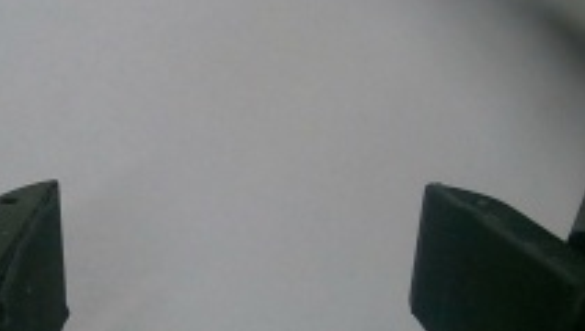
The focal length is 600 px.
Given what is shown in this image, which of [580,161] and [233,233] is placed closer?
[233,233]

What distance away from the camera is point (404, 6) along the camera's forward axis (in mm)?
335

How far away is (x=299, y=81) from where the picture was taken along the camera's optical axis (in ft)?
0.845

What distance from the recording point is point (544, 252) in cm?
8.5

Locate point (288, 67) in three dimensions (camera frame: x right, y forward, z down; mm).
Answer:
(-3, 259, -41)

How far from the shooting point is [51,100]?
187 millimetres

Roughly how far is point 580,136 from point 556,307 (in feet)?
0.972

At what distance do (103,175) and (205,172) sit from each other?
37mm

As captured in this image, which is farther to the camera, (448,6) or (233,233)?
(448,6)

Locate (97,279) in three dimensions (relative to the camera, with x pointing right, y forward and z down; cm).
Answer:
(-5.5, 16.2, 3.3)

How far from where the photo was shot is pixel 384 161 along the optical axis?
0.842 ft

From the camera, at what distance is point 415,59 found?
0.312 metres

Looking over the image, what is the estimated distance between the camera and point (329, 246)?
0.215 m

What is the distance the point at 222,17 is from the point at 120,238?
0.118 m

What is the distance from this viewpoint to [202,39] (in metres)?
0.241

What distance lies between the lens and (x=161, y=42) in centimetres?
22.8

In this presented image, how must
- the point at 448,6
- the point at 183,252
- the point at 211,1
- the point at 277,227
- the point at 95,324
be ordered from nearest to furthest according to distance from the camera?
the point at 95,324
the point at 183,252
the point at 277,227
the point at 211,1
the point at 448,6

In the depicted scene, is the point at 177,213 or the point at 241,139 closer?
the point at 177,213

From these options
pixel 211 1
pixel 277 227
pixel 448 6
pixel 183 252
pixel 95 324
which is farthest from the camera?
pixel 448 6

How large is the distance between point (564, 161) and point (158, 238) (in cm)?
22.9

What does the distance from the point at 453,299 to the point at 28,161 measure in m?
0.128

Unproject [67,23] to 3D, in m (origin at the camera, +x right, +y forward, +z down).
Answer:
(-0.081, 0.209, -0.052)

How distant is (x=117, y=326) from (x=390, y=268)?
0.107 meters
